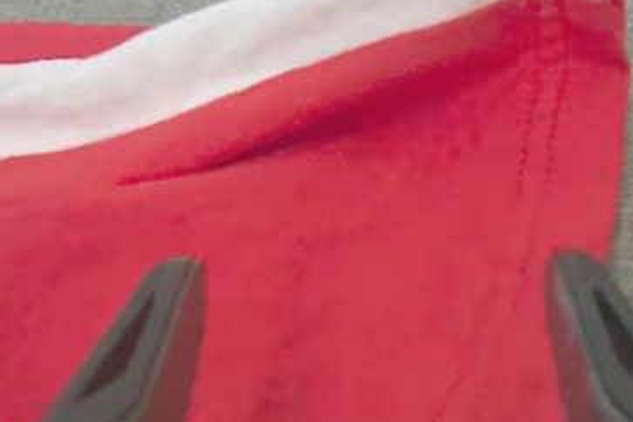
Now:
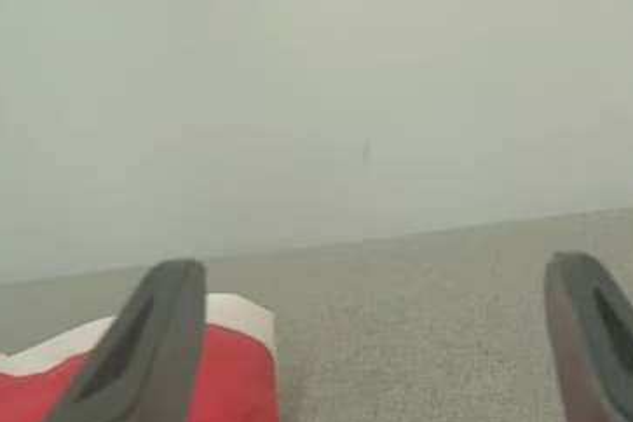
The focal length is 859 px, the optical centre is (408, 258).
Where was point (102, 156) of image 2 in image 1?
out of view
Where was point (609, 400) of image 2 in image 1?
on the gripper
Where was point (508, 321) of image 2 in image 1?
out of view
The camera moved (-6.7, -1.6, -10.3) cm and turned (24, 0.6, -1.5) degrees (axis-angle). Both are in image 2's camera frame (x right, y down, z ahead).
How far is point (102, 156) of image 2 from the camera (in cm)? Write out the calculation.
In image 1: out of view, so can't triangulate
Estimated depth ≈ 66.5 cm
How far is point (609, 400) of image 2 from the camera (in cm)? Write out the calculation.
In image 1: it moves with the camera, so can't triangulate
Estimated depth ≈ 8.8 cm
